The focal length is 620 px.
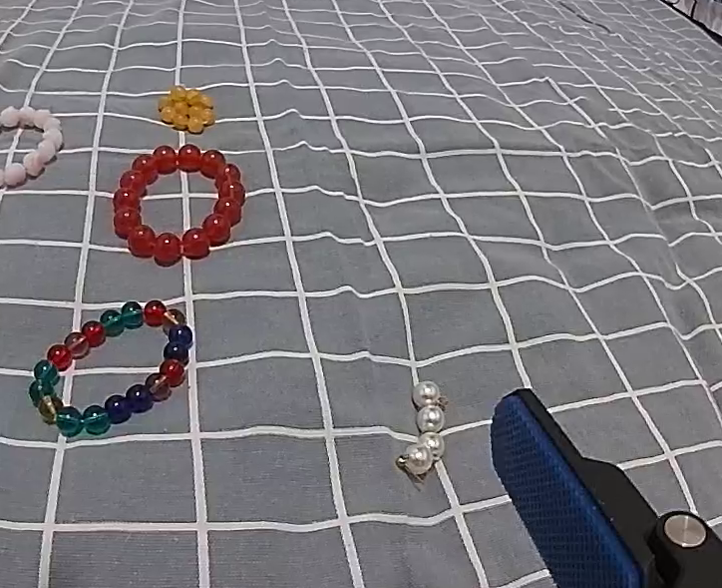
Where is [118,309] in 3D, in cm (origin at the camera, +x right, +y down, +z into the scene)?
(-10.4, 0.8, 25.1)

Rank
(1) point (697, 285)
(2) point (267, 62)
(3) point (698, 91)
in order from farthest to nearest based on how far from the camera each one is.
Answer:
1. (3) point (698, 91)
2. (2) point (267, 62)
3. (1) point (697, 285)

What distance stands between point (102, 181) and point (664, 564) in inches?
11.90

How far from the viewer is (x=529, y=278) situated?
309 millimetres

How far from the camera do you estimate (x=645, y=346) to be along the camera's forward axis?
285 mm

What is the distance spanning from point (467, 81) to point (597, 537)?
41.7cm

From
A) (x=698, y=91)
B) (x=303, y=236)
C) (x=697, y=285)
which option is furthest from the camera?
(x=698, y=91)

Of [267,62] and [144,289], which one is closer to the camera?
[144,289]

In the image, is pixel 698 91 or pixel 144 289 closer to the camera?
pixel 144 289

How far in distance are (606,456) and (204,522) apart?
159mm

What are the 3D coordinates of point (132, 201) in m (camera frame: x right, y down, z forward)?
(-0.113, -0.045, 0.287)

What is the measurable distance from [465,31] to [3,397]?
19.53 inches

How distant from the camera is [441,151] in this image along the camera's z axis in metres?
0.371

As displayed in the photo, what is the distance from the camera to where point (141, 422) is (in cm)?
21.1

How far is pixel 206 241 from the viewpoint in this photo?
282 millimetres

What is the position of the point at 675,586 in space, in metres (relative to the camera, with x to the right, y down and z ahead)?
(0.043, 0.038, 0.067)

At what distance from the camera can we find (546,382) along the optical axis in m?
0.265

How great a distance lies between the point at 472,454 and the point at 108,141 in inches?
9.97

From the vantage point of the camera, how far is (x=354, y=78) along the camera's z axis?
0.418m

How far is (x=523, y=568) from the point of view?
20.1cm

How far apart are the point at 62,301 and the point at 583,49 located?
1.747 ft

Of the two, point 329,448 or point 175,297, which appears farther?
point 175,297

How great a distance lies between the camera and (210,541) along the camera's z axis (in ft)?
0.599
